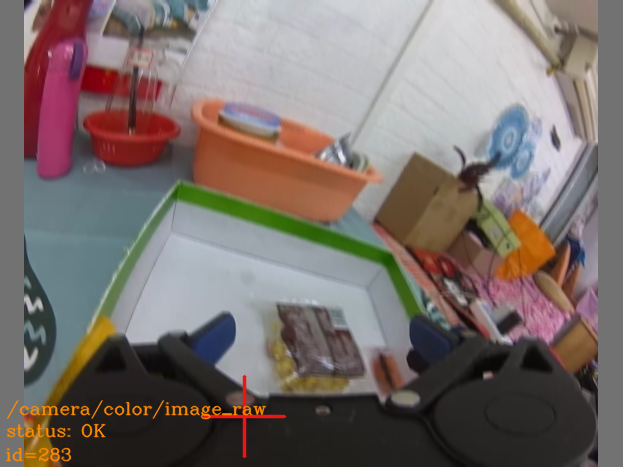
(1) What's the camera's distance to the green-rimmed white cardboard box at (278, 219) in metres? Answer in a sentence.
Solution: Looking through the camera, the green-rimmed white cardboard box at (278, 219) is about 0.31 m away.
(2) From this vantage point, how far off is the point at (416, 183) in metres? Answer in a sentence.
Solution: The camera sees the point at (416, 183) at a depth of 0.75 m.
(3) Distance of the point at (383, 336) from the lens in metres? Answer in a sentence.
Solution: The distance from the camera to the point at (383, 336) comes out to 0.30 m.
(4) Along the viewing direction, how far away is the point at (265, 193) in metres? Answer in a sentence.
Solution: The estimated depth of the point at (265, 193) from the camera is 0.39 m.
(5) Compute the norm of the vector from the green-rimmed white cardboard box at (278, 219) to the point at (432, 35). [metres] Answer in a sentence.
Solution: The distance from the green-rimmed white cardboard box at (278, 219) to the point at (432, 35) is 0.65 m.
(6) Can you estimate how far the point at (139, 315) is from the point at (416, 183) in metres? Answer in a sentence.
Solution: The straight-line distance between the point at (416, 183) and the point at (139, 315) is 0.73 m.
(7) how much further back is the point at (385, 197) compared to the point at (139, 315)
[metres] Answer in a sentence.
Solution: From the viewpoint, the point at (385, 197) is farther than the point at (139, 315) by approximately 0.64 m.
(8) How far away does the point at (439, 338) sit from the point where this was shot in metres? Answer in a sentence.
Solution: The point at (439, 338) has a depth from the camera of 0.10 m.
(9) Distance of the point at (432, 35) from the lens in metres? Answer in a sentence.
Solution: As far as I can tell, the point at (432, 35) is 0.54 m from the camera.
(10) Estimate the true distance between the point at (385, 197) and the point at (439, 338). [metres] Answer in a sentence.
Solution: Measured point to point, the point at (385, 197) and the point at (439, 338) are 0.77 m apart.
